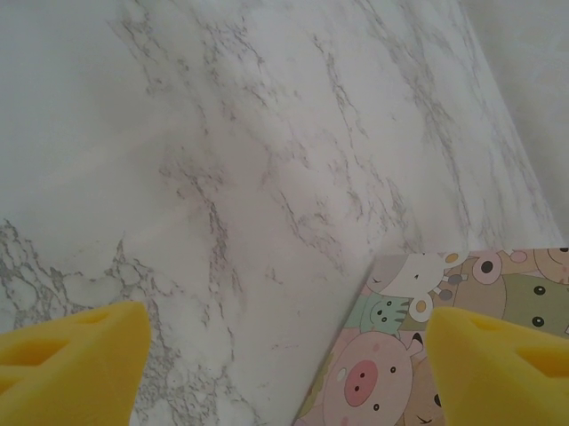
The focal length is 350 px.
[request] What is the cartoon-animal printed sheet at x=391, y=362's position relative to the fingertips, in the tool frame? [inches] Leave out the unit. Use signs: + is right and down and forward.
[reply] 3, 4, 3
